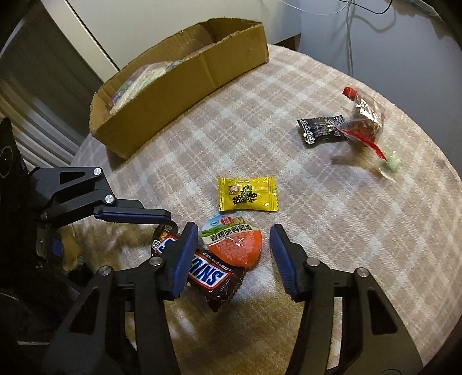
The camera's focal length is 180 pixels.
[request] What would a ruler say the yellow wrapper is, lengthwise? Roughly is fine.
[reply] 5 cm
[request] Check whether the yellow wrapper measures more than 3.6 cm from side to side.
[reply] no
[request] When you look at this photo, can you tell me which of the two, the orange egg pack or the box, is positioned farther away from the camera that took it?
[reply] the box
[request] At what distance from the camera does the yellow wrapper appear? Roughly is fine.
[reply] 14 cm
